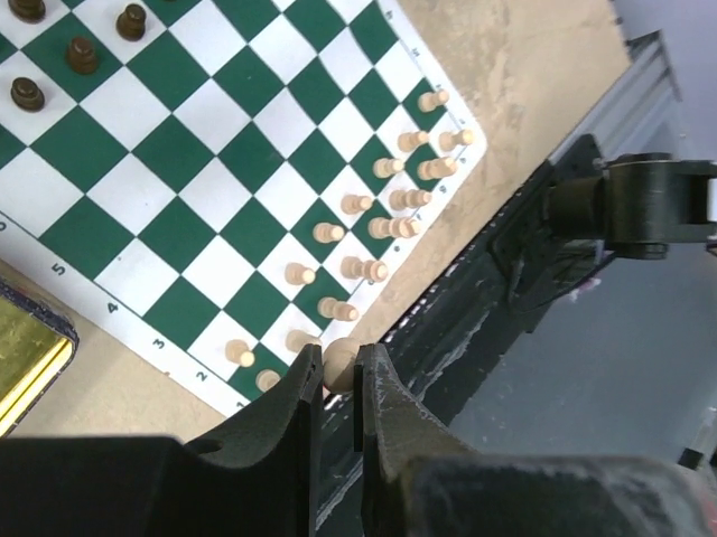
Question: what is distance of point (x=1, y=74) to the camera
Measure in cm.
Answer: 26.7 cm

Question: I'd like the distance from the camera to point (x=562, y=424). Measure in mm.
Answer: 534 mm

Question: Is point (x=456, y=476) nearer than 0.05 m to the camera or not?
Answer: yes

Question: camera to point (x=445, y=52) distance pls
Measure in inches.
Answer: 16.7 in

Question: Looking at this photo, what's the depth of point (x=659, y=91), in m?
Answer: 0.601 m

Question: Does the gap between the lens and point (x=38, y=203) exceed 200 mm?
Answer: yes

